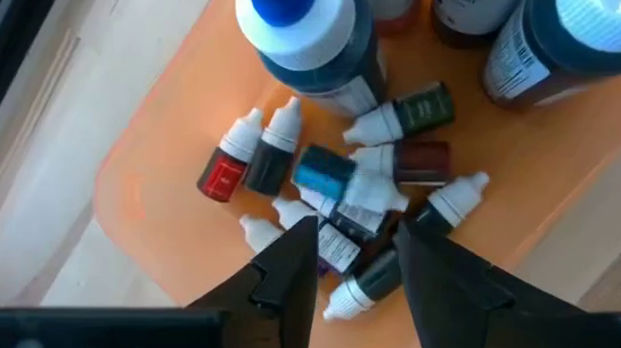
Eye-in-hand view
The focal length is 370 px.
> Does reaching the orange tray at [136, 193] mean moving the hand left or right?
Left.
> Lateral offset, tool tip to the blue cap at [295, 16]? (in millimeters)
18 mm to the left.
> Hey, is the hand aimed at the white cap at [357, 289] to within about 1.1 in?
Nope.
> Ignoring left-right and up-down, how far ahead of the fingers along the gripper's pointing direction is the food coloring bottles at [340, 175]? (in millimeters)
47 mm.
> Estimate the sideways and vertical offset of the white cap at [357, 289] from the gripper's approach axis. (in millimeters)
1 mm to the right, 48 mm down.
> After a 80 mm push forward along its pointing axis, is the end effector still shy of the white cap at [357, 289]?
Nope.
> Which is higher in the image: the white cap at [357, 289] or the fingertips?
The fingertips.
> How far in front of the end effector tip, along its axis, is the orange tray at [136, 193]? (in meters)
0.09 m.
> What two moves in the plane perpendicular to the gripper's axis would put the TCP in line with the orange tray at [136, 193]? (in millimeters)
120 mm to the left, 27 mm down.
